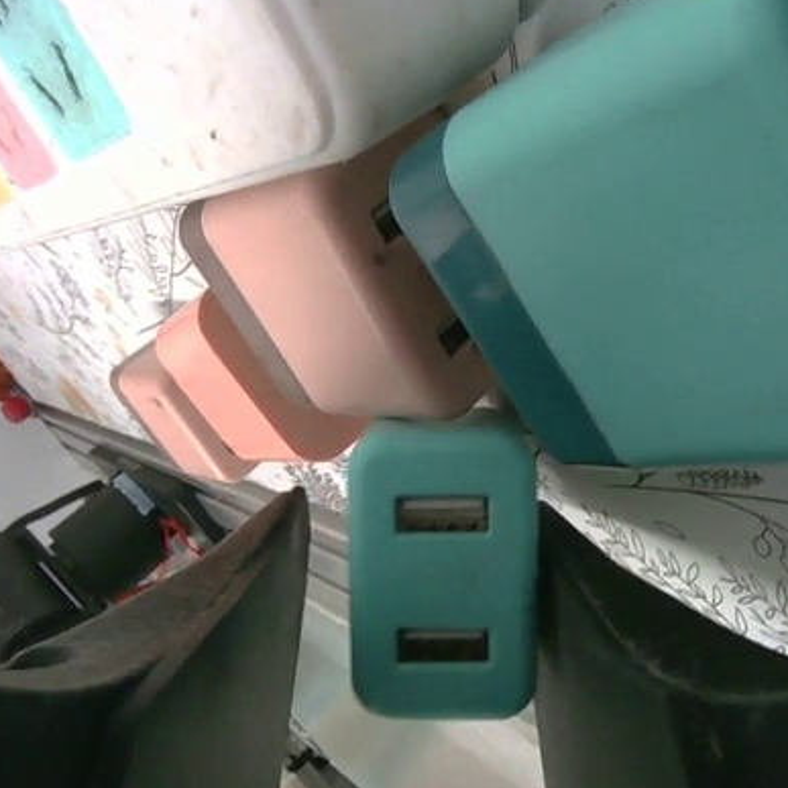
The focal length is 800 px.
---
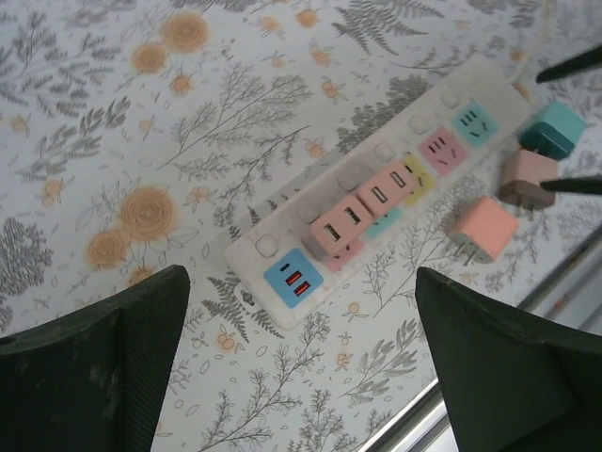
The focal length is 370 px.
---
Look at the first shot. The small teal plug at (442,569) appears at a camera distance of 11.2 centimeters.
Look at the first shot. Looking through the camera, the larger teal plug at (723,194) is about 5.5 centimeters away.
